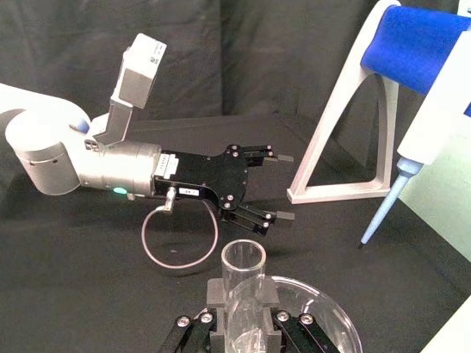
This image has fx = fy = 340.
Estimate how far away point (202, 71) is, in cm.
73.7
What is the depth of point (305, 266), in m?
0.412
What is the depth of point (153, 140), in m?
0.694
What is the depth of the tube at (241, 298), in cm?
14.7
